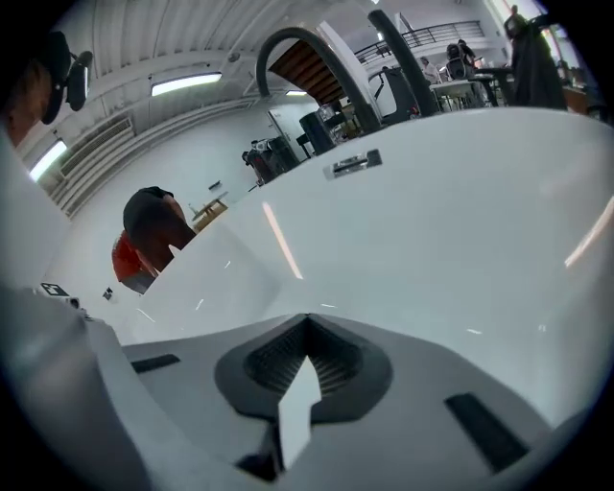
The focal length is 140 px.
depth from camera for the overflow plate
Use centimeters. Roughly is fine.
21 cm, roughly.
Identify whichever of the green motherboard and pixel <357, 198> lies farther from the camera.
I'd need a view that shows the green motherboard, and this one doesn't.
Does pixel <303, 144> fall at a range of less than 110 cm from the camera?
nope
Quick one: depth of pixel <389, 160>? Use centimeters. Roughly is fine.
17 cm, roughly.
